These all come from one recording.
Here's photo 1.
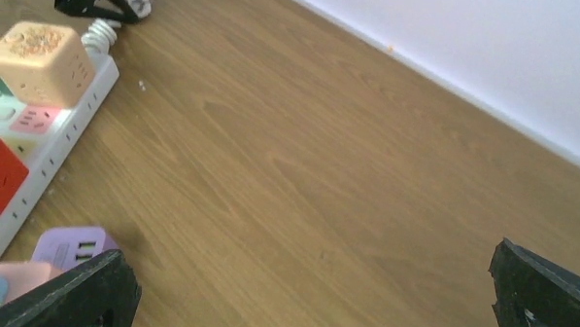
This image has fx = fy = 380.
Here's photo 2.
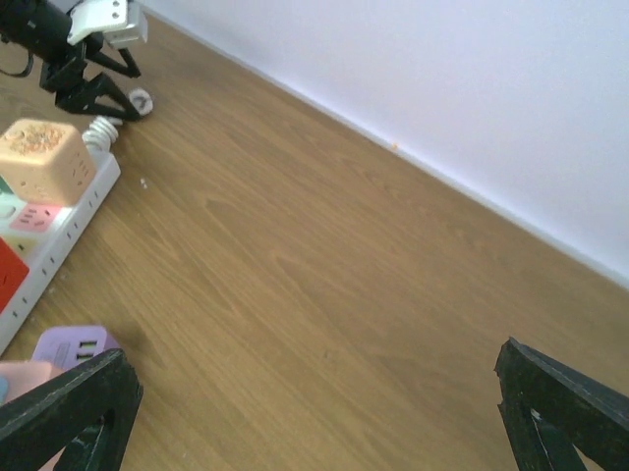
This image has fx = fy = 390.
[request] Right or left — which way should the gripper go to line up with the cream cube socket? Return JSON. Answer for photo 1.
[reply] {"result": "left"}
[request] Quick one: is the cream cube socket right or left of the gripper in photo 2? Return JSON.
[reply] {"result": "left"}
